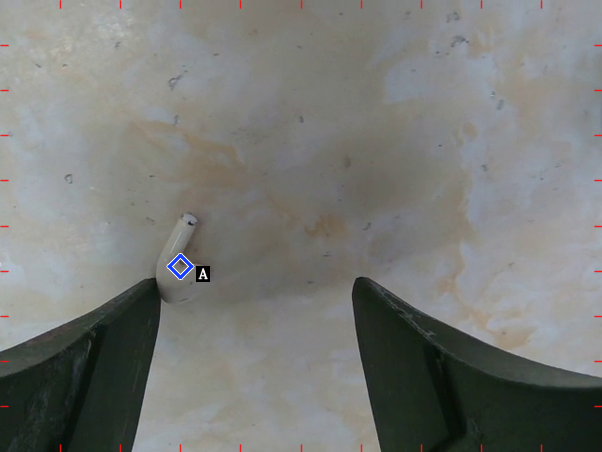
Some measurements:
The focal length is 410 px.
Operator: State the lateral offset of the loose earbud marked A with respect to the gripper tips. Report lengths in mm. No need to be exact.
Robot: 28 millimeters to the left.
